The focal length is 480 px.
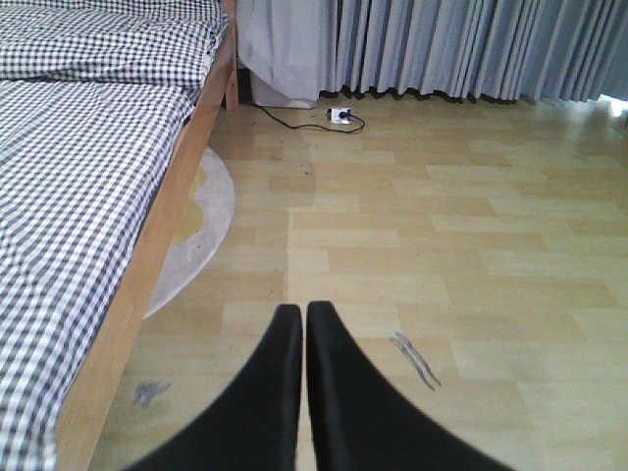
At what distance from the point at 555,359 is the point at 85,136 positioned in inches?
50.53

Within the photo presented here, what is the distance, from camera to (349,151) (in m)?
2.188

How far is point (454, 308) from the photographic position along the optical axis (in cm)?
140.6

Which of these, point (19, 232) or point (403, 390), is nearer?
point (19, 232)

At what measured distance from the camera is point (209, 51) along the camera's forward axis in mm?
1641

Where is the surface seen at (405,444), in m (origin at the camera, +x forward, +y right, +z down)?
(0.063, 0.013, 0.030)

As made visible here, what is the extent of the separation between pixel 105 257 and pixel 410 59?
2.198m

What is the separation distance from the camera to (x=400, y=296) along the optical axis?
4.709 feet

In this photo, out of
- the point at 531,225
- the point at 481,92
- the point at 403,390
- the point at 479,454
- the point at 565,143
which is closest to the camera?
the point at 479,454

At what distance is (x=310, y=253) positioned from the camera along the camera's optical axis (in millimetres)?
1582

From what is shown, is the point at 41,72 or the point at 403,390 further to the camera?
the point at 41,72

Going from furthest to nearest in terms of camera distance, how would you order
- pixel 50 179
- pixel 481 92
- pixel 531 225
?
pixel 481 92 > pixel 531 225 > pixel 50 179

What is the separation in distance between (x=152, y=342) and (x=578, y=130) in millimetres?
2265

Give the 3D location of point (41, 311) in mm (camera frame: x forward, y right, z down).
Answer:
(667, -357, 132)

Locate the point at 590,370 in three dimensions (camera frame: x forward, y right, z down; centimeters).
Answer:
(125.1, 73.2, 39.8)

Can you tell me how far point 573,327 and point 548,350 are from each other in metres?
0.137

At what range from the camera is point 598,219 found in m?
1.820

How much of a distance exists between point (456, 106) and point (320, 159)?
101.9cm

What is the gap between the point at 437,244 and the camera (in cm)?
164.8

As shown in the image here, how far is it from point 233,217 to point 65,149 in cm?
74.1

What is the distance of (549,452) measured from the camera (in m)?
1.064

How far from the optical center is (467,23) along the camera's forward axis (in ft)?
8.065

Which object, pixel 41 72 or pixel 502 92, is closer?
pixel 41 72
